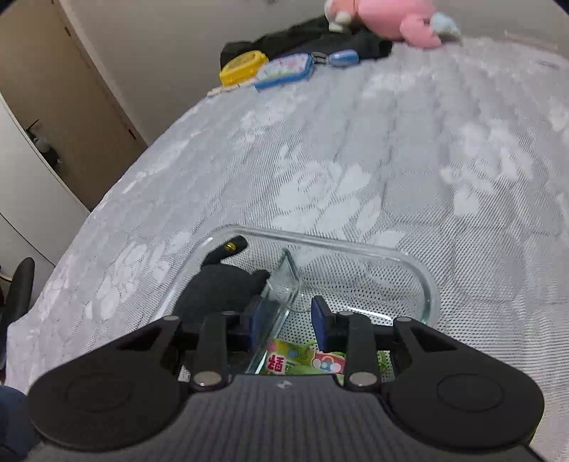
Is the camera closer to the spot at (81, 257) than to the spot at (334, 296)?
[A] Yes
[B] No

B

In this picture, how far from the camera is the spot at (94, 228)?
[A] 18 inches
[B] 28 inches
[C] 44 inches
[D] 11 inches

A

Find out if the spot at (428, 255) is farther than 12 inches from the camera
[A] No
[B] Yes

A

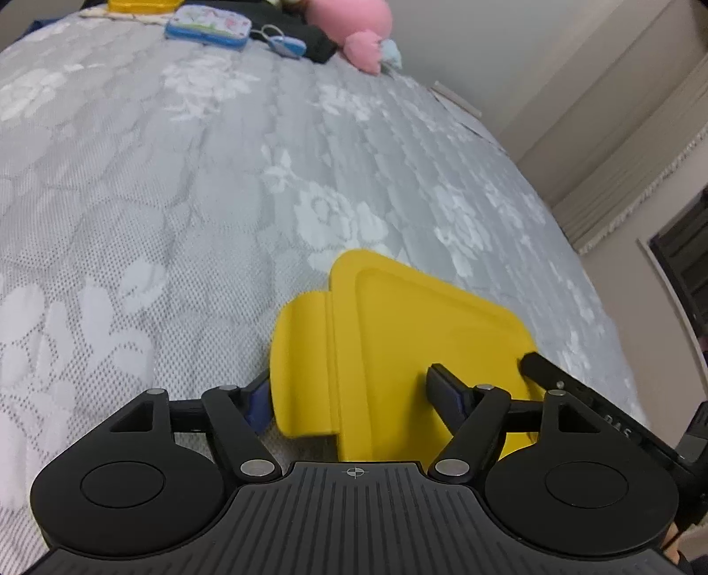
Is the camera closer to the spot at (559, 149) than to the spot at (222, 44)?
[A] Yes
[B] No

B

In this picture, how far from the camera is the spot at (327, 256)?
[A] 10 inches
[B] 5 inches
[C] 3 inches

A

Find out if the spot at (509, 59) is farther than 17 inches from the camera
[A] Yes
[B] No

A

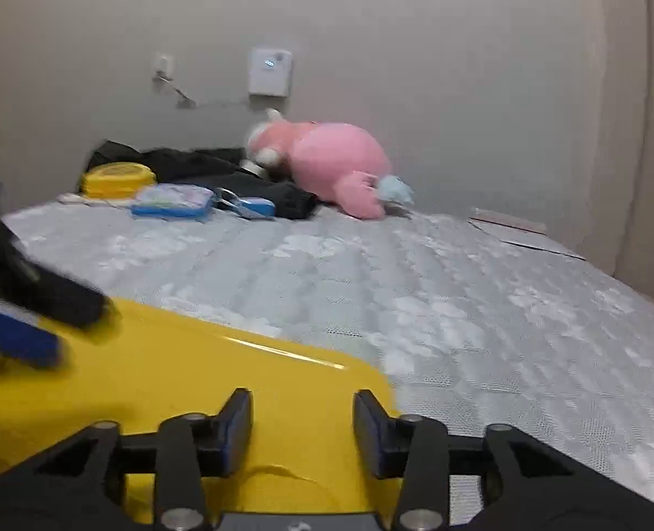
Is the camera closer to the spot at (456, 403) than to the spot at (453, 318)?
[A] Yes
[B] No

A

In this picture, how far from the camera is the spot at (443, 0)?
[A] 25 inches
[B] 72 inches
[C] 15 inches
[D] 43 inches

D

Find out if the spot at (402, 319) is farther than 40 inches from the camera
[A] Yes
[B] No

B

